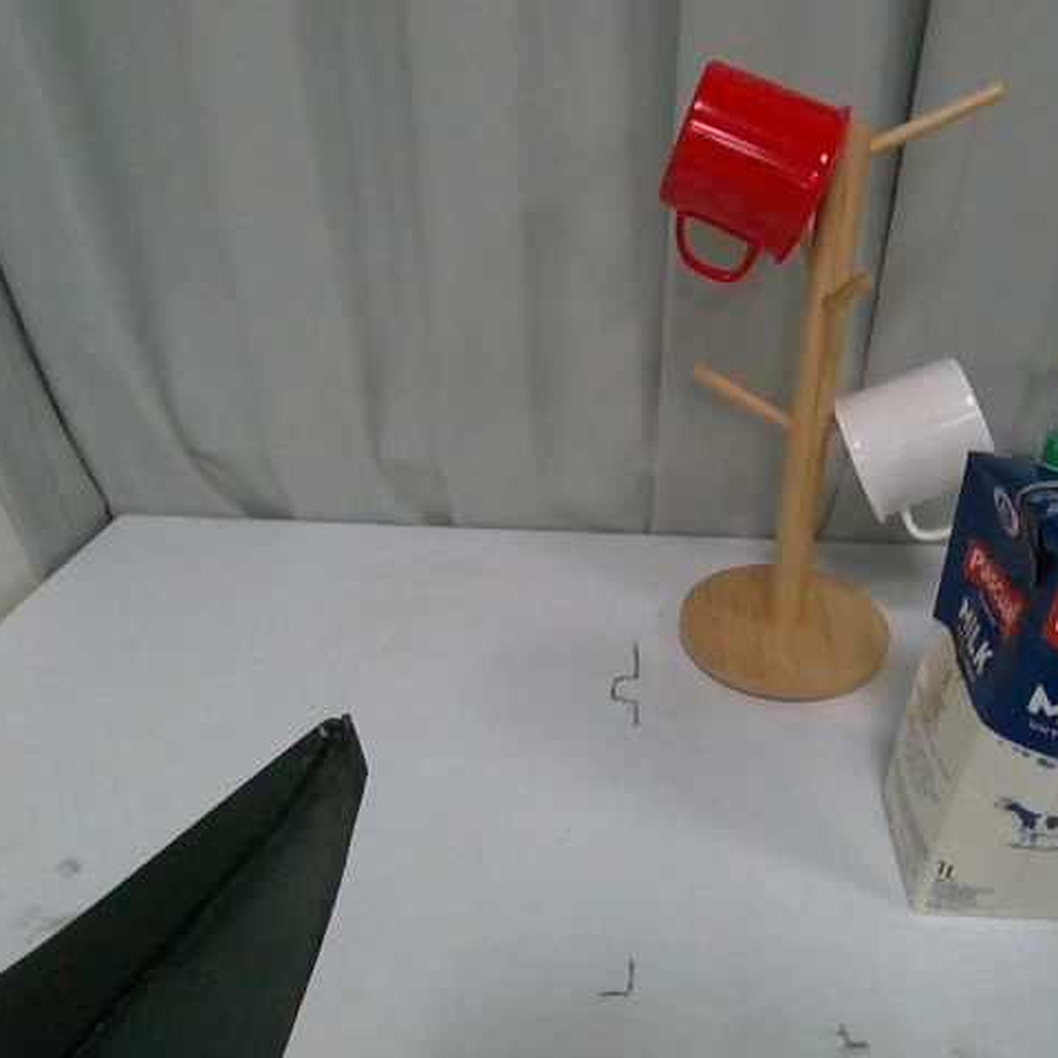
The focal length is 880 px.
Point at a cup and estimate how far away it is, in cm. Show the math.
Position in the image: (759, 144)
Edges: (673, 154), (815, 207)
Apparent size = sqrt((815 - 673)^2 + (207 - 154)^2) = 152 px
Actual size: about 6.6 cm
Distance = focal length * actual size / apparent size = 880 * 6.6 / 152 = 38.2 cm
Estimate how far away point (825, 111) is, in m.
0.376
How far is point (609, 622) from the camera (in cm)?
54.8
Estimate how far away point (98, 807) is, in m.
0.420
